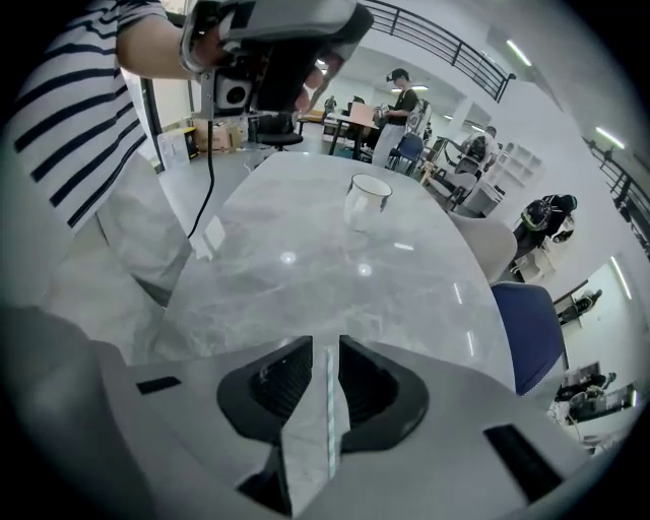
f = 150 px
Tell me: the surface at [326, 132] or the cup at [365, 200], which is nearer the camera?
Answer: The cup at [365, 200].
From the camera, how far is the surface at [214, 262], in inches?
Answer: 8.2 in.
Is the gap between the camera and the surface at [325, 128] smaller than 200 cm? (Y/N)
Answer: N.
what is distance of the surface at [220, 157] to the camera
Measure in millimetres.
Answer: 1940 mm.
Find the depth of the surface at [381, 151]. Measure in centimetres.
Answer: 175.1 cm.
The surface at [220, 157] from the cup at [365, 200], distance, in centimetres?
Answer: 296.1 cm.
